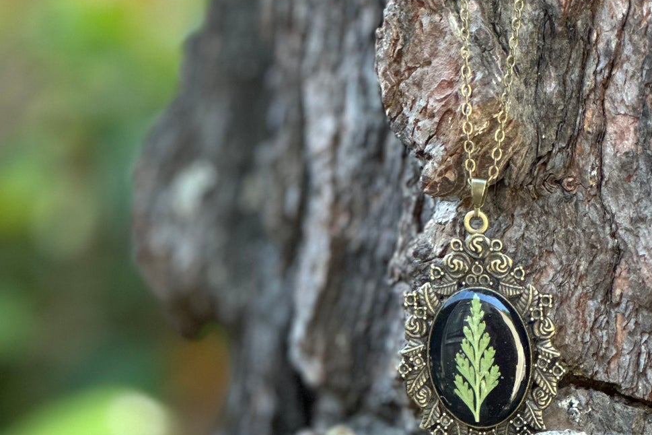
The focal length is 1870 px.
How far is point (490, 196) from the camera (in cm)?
32.7
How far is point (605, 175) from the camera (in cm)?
32.2
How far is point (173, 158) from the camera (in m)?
0.428
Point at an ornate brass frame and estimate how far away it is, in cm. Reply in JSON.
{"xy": [535, 318], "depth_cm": 32.0}
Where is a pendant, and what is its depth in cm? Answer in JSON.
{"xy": [478, 348], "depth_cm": 31.9}
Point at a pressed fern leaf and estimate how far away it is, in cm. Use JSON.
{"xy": [475, 361], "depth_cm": 32.0}
